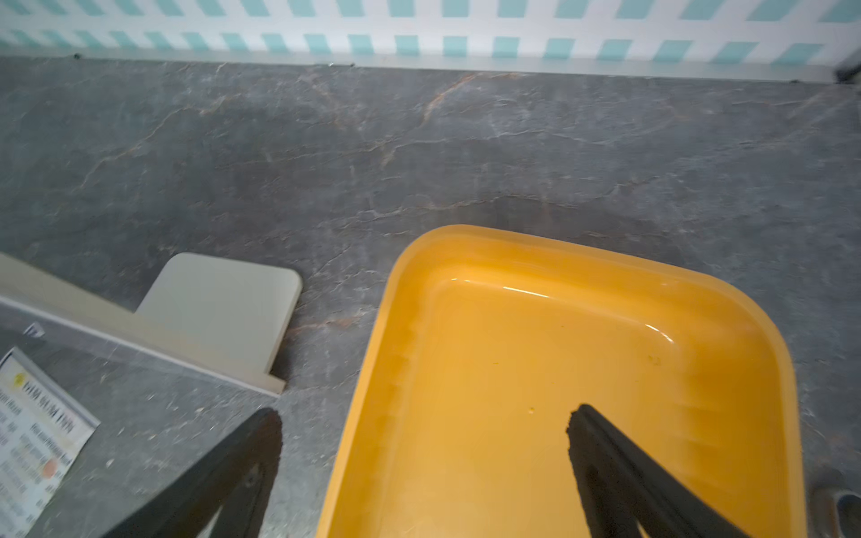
lateral offset of the yellow tray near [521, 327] from the gripper fingers?
The arm's lateral step to align the jaws with the yellow tray is 0.085 m right.
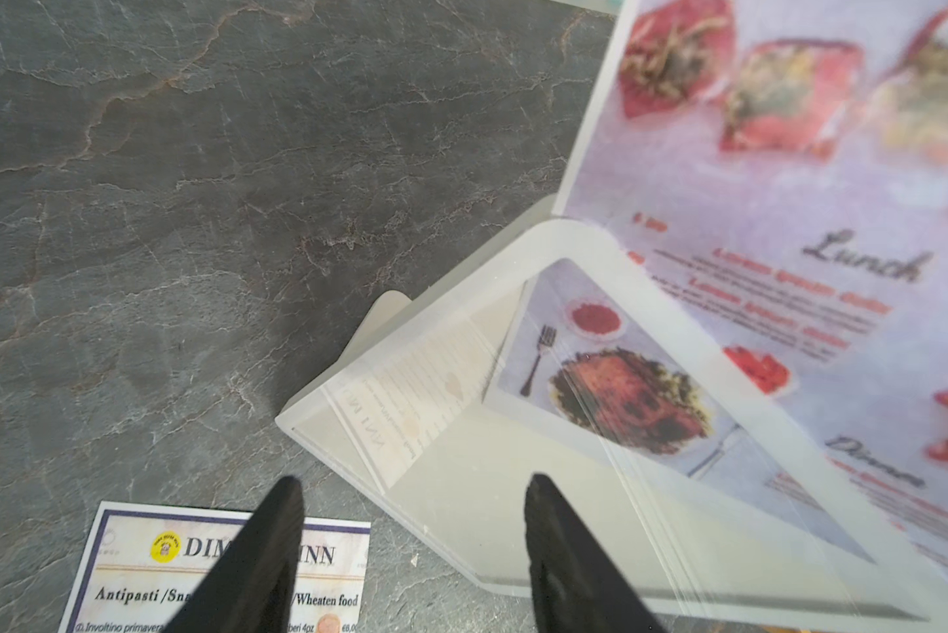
lateral offset of the menu near [804, 155] from the gripper fingers?
The arm's lateral step to align the jaws with the menu near [804, 155] is 0.077 m right.
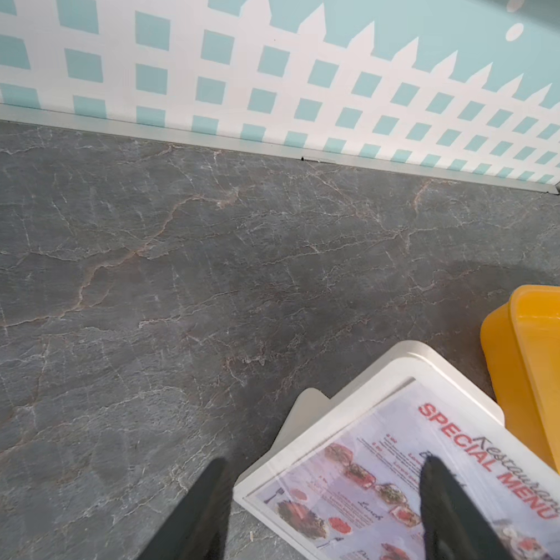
lateral offset of the menu near [342, 496] from the gripper fingers?
The arm's lateral step to align the jaws with the menu near [342, 496] is 0.012 m right.
